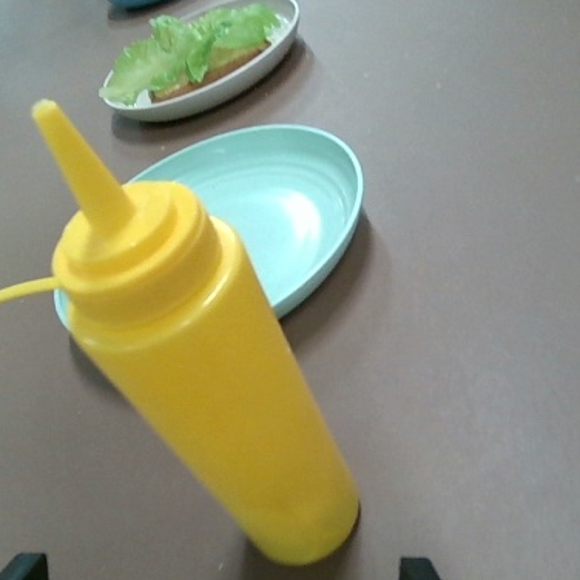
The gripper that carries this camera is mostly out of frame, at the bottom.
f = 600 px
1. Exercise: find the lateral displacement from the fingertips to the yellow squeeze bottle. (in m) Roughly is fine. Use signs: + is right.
-0.01
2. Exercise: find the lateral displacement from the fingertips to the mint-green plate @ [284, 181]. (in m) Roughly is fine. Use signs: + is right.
0.02
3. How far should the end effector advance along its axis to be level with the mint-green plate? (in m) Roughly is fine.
0.24
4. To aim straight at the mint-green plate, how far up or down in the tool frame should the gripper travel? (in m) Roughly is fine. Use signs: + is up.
0.14
